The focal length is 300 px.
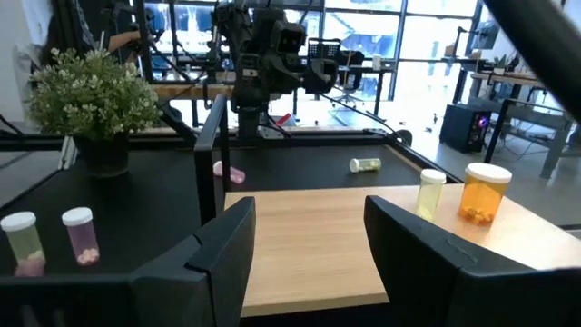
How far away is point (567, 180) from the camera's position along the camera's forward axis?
2.565 meters

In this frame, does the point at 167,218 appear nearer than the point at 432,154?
Yes

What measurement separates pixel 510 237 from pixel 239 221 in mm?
379

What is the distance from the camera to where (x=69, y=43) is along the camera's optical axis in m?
0.614

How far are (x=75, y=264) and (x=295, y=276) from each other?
25.5cm

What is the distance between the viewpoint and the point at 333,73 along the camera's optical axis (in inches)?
20.76

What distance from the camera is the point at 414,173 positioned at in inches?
23.97

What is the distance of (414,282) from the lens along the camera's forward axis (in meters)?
0.077

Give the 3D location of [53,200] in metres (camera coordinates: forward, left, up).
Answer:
(0.464, 0.374, -0.061)

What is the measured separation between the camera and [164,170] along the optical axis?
585mm

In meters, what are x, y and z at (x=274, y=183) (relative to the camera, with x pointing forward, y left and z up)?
(0.547, 0.025, -0.039)

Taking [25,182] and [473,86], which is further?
[473,86]

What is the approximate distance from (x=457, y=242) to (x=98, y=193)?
54.9cm

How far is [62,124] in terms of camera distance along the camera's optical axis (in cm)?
46.5

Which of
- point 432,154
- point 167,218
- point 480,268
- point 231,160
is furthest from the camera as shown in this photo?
point 432,154

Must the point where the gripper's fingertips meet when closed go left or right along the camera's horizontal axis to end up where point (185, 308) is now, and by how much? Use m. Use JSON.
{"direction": "left", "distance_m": 0.026}

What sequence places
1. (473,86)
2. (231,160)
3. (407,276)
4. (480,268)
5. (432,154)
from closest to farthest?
1. (480,268)
2. (407,276)
3. (231,160)
4. (432,154)
5. (473,86)

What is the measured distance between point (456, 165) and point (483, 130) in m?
0.613

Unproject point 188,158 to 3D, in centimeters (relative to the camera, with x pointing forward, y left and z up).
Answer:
(64.8, 21.9, 0.8)

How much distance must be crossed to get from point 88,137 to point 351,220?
0.442 m

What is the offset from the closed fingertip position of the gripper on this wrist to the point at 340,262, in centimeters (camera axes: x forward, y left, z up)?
(19.0, -4.3, -8.4)

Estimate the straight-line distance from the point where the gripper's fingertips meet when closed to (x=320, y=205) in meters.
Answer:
0.293

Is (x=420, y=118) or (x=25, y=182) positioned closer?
(x=25, y=182)

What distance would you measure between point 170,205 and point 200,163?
11.96 inches

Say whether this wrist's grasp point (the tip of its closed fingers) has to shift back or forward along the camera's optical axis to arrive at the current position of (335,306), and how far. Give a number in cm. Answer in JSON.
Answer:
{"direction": "forward", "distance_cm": 15.3}

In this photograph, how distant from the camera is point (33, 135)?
0.690 m

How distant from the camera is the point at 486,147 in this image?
9.906 feet
